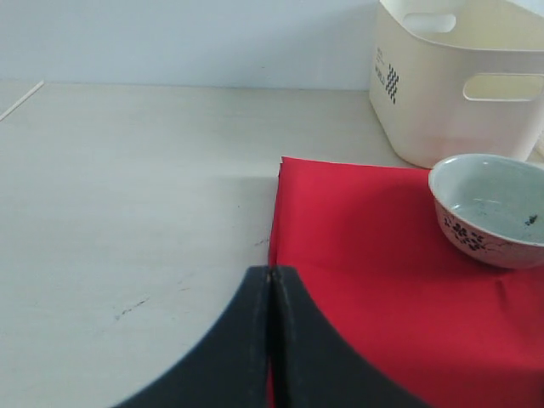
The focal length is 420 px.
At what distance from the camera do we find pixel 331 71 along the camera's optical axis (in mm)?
635

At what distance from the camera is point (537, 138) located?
45.2 cm

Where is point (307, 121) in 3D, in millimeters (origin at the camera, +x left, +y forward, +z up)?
(-50, 566, 87)

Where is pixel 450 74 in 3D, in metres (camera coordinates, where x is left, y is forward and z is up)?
(-0.172, 0.403, 0.106)

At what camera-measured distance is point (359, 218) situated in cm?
38.1

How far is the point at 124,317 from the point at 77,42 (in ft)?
1.524

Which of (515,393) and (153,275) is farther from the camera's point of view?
(153,275)

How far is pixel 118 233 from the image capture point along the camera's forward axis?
14.92 inches

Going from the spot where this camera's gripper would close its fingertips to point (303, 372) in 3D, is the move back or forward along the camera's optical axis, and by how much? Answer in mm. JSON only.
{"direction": "back", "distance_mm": 52}

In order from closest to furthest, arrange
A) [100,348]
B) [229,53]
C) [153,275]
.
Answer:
1. [100,348]
2. [153,275]
3. [229,53]

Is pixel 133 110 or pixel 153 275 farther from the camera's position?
pixel 133 110

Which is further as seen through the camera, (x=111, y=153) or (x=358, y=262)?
(x=111, y=153)

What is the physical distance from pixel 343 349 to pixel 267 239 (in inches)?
11.84

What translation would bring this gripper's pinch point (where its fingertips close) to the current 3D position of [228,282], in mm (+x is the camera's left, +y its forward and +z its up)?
(35, 215, -46)

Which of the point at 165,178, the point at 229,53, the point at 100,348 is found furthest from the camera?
the point at 229,53

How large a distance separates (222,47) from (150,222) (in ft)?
1.073

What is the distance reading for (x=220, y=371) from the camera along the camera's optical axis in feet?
0.221

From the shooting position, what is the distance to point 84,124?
0.545 m

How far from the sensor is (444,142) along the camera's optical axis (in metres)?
0.449

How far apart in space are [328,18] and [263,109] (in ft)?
0.508

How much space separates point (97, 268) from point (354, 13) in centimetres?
46.7

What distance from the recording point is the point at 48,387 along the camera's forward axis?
264 millimetres

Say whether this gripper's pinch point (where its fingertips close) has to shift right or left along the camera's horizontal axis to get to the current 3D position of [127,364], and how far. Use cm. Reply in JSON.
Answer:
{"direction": "left", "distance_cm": 9.5}

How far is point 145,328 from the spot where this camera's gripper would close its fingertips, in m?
0.213

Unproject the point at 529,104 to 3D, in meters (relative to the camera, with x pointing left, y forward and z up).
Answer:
(-0.257, 0.420, 0.080)

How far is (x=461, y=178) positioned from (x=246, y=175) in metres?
0.214

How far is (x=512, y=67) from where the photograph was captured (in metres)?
0.396
